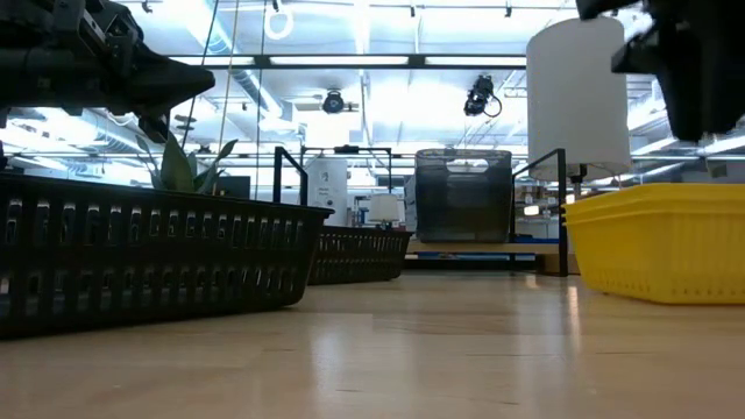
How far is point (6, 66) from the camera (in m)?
0.35
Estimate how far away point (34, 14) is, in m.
0.37
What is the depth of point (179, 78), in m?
0.38
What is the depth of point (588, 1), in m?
0.25
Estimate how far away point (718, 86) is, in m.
0.21
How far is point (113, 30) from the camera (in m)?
0.39
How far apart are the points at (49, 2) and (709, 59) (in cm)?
55.7
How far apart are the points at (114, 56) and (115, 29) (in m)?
0.07
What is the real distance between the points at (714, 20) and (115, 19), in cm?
48.9
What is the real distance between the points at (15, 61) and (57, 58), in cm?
3.4
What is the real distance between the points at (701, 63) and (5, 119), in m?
0.60
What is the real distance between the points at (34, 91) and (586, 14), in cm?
47.7
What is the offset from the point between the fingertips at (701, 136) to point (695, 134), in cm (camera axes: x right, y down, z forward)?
0.7, -0.4, 1.3
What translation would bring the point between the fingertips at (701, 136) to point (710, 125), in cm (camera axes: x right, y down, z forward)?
-1.0, -0.3, -1.7
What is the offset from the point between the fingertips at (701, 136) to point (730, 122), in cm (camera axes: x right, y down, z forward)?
-0.1, -0.4, -2.0
